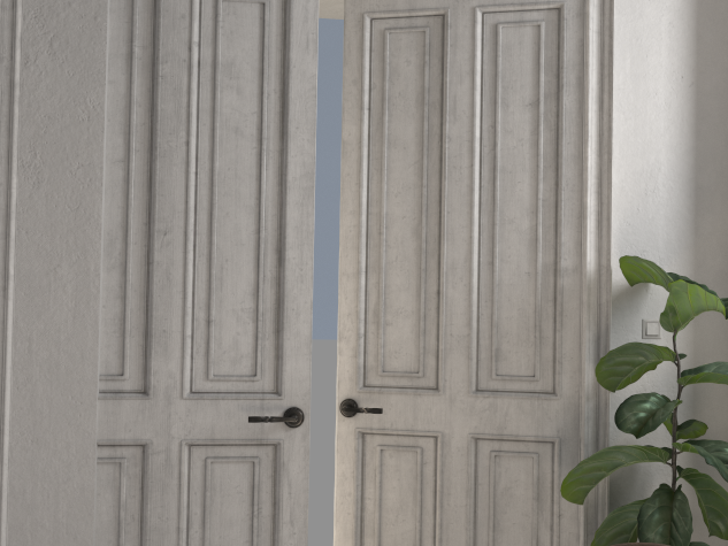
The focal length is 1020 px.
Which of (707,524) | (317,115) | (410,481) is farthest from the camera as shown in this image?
(317,115)

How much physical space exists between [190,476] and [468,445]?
111 centimetres

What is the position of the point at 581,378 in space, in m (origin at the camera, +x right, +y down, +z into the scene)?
(0.87, 0.42, 4.03)

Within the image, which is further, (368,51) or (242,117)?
(368,51)

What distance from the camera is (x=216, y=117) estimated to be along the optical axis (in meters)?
3.99

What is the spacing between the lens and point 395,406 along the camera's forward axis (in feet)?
14.1

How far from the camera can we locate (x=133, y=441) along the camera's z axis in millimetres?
3908

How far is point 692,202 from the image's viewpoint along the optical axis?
4086 mm

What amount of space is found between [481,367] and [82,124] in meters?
1.82

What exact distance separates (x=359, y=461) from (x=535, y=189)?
137cm

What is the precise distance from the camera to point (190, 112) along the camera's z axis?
396cm

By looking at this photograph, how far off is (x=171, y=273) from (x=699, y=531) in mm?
2340

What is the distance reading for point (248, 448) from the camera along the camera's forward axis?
3.96 meters

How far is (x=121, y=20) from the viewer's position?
3983 millimetres

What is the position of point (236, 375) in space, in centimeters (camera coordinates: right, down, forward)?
(-49, 39, 397)

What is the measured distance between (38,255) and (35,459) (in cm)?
75

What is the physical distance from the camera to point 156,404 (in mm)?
3925

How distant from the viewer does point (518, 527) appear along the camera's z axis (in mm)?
4118

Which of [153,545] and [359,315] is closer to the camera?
[153,545]

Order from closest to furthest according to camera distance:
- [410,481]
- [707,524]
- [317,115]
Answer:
[707,524]
[410,481]
[317,115]

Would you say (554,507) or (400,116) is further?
(400,116)

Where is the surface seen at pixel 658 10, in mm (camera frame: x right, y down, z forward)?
(1206, -1076, 4103)

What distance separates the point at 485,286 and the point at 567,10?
3.86 feet
